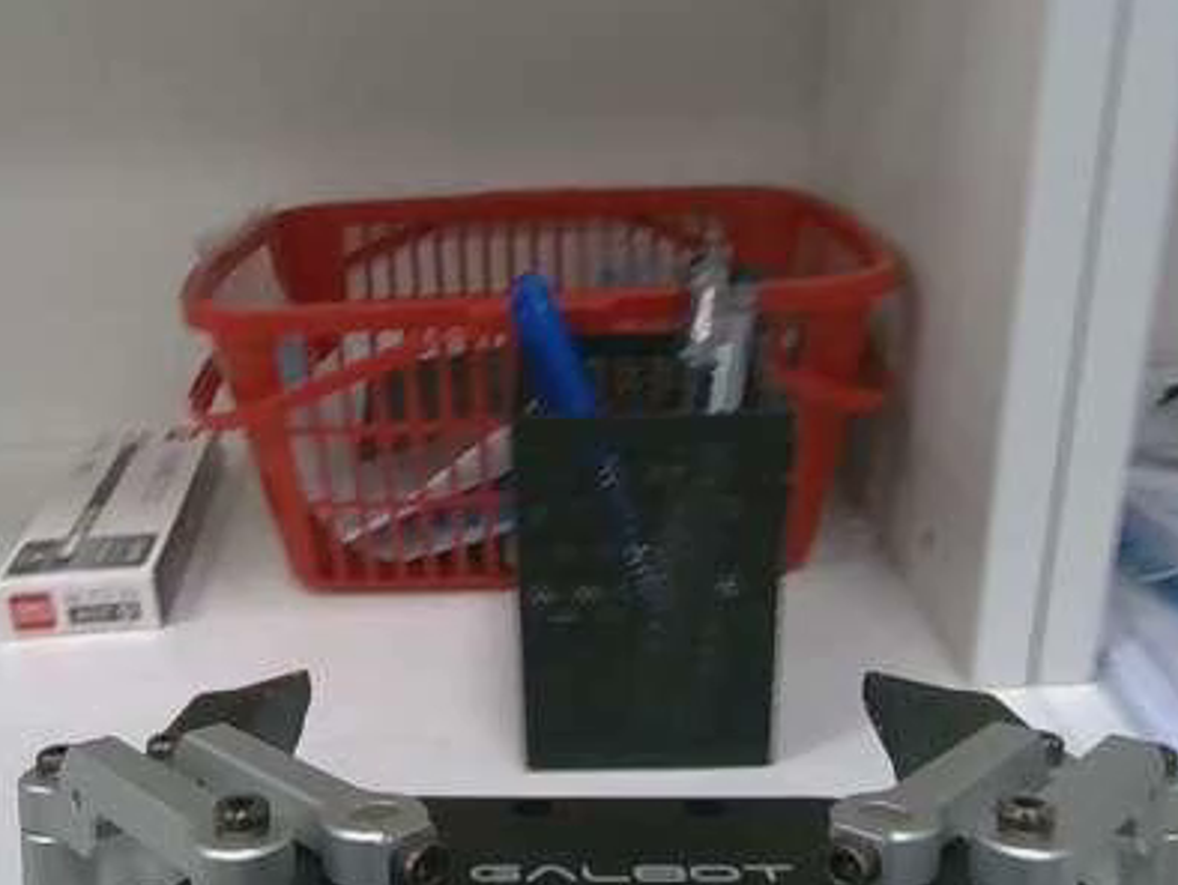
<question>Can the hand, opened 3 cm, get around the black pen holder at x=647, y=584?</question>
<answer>no</answer>
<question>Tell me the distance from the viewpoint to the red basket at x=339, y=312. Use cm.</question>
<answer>roughly 36.9 cm</answer>
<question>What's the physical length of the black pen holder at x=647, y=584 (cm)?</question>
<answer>roughly 12.7 cm</answer>
